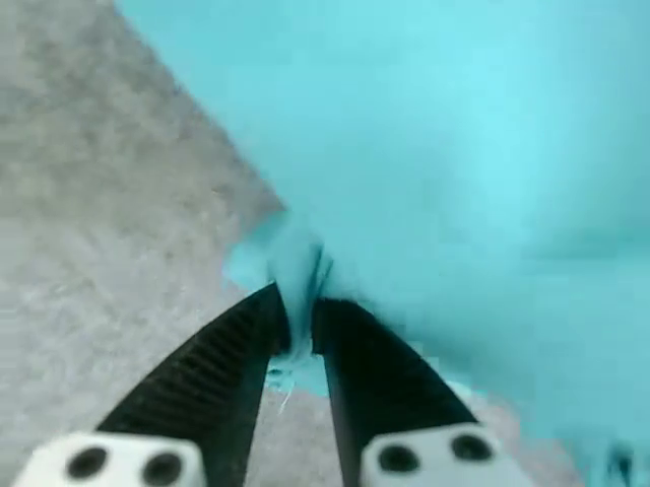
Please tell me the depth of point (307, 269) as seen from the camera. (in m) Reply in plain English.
The camera depth at point (307, 269) is 0.137 metres.
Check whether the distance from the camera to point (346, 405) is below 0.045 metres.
No
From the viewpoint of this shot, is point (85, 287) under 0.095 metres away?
No
